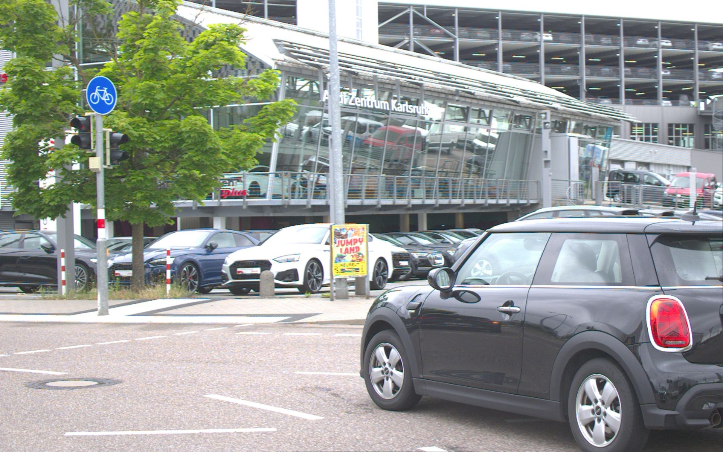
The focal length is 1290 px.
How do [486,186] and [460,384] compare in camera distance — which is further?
[486,186]

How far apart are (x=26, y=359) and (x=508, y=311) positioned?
23.8 ft

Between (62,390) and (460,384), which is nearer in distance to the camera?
(460,384)

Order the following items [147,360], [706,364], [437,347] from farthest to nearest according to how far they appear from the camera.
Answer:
[147,360], [437,347], [706,364]

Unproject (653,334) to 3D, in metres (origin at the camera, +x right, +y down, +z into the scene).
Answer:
(1.60, 0.61, 6.99)

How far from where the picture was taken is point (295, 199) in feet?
137

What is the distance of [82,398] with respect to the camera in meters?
10.6

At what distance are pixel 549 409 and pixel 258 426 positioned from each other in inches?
87.5

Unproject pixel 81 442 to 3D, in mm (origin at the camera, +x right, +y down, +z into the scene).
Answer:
(-1808, 1430, 8409)

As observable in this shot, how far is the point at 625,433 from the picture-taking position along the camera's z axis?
722 cm

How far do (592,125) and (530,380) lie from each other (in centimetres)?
6260

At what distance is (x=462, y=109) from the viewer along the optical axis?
5605 centimetres

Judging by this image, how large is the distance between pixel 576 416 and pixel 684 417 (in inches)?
33.2

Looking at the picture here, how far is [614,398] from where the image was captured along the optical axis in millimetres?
7385

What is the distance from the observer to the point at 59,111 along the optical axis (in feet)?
73.4

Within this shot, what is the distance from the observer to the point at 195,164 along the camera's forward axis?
22.2m

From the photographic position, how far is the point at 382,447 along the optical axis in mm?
8132

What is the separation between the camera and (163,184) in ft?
73.5

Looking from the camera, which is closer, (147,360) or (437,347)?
(437,347)

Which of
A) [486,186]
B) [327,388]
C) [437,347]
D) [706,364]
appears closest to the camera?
[706,364]

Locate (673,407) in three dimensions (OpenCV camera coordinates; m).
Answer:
(1.68, 0.99, 6.89)

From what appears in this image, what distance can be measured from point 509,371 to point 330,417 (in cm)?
178

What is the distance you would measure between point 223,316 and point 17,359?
605cm
